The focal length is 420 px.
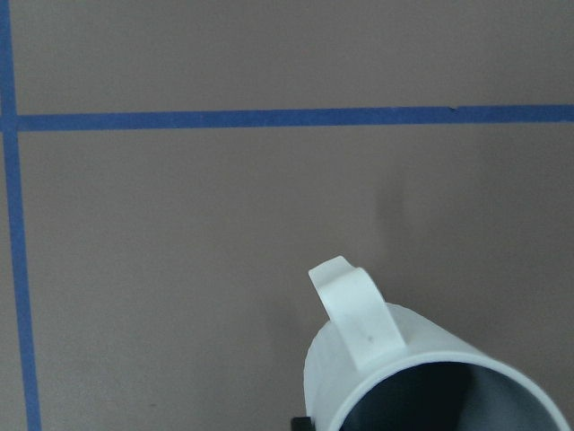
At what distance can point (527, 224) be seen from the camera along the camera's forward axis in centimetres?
24.1

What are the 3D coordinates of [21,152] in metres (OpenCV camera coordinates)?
(-0.164, -0.041, 0.257)

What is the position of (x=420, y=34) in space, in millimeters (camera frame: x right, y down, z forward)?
(74, -103, 233)

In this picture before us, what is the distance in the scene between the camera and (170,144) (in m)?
0.25

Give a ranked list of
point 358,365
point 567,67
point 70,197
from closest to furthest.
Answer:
1. point 358,365
2. point 567,67
3. point 70,197

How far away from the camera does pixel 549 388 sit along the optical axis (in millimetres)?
250

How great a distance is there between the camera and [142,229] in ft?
0.84

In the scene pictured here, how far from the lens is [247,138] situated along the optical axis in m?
0.25

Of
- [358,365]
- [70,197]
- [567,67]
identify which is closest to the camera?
[358,365]

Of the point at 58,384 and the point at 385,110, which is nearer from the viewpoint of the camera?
the point at 385,110

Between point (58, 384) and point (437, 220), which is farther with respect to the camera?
point (58, 384)

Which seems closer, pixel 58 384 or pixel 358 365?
pixel 358 365

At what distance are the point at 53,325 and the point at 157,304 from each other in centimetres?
7.1

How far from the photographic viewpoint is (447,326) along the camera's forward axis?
0.25 m

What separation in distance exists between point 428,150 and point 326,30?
0.09 meters

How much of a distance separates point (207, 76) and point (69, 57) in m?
0.09

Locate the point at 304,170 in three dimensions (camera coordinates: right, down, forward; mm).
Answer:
(10, -28, 246)

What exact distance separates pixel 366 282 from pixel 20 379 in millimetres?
256

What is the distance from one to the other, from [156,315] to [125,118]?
123mm

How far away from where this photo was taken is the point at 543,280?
9.61 inches

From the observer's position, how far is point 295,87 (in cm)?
24.1

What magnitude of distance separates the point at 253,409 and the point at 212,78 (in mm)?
206

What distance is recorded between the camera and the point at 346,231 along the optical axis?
9.79 inches
